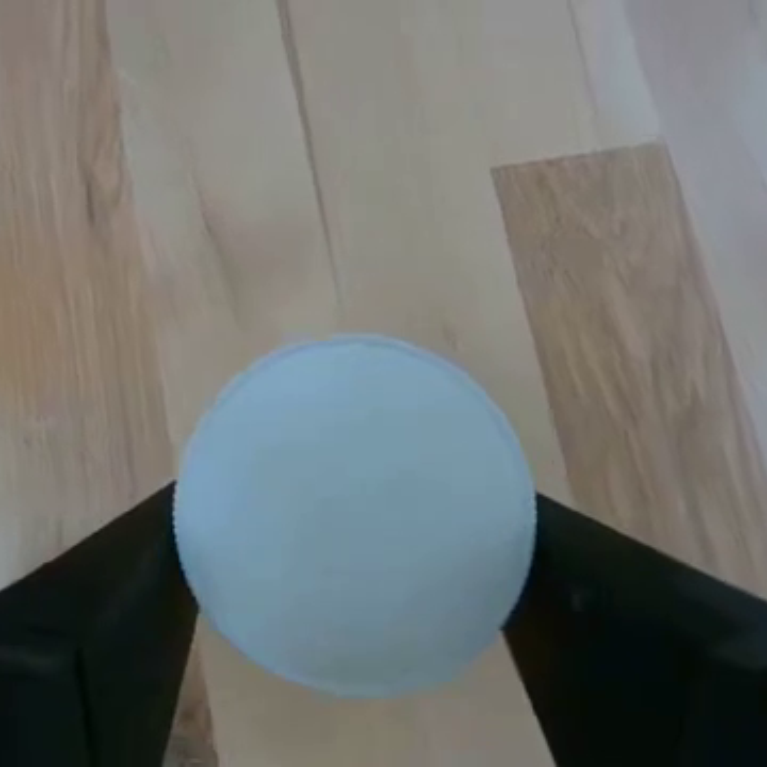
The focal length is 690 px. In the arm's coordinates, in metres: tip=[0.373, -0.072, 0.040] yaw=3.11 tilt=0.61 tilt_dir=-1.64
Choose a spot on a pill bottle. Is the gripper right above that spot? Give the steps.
Pill bottle: pixel (354, 512)
Where the gripper would land: (350, 510)
Offset right in the picture ≈ -0.003 m
Offset up in the picture ≈ -0.003 m
Picture right, in the arm's axes = (cos(yaw), sin(yaw)) = (cos(3.11), sin(3.11)) = (-1.000, 0.032)
Picture up, in the arm's axes = (-sin(yaw), cos(yaw)) = (-0.032, -1.000)
Move = offset right * picture right + offset up * picture up = -0.003 * (-1.000, 0.032) + (-0.003) * (-0.032, -1.000) = (0.003, 0.003) m
New position = tip + move = (0.373, -0.072) + (0.003, 0.003) = (0.376, -0.069) m
Length of the move = sqrt(0.003^2 + 0.003^2) = 0.004 m
Lined up (within 0.02 m)? 0.004 < 0.02, so yes
